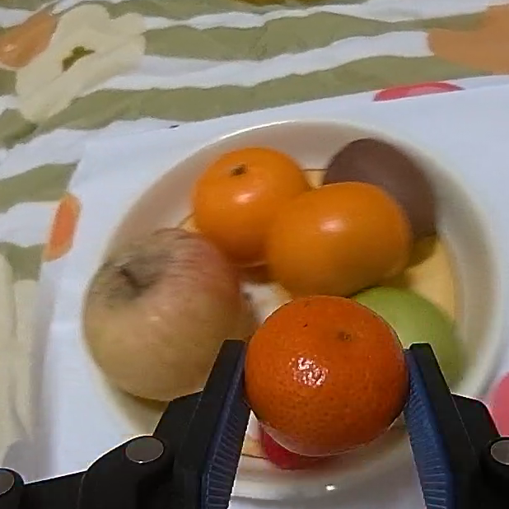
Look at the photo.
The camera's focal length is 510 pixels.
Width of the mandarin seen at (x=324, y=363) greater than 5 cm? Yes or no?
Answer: No.
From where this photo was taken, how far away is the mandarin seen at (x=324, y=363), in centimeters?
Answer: 10.0 cm.
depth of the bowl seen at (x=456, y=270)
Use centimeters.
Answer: 24.1 cm.
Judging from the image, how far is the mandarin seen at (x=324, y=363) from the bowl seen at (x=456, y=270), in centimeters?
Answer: 15.5 cm.
